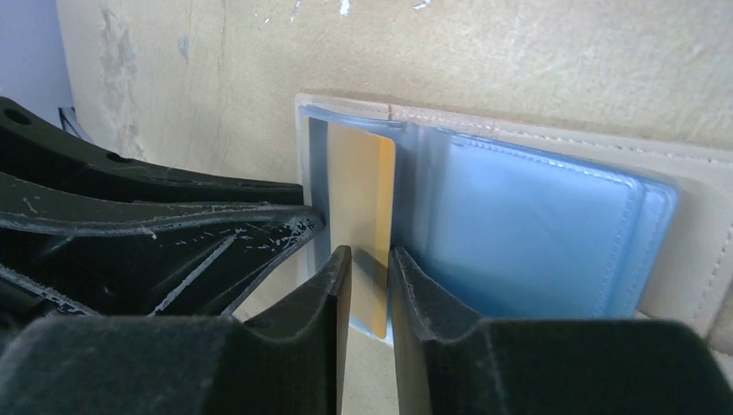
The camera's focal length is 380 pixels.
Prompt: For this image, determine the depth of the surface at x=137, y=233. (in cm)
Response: 12.4 centimetres.

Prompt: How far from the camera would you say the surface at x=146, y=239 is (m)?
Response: 0.132 metres.

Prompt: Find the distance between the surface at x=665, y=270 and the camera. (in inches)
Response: 3.7 inches.

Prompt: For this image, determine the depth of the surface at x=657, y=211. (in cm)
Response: 8.9 centimetres.

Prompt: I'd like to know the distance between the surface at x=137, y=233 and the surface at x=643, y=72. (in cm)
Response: 15.2 centimetres.

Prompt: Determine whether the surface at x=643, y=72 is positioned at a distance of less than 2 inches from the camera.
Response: No.

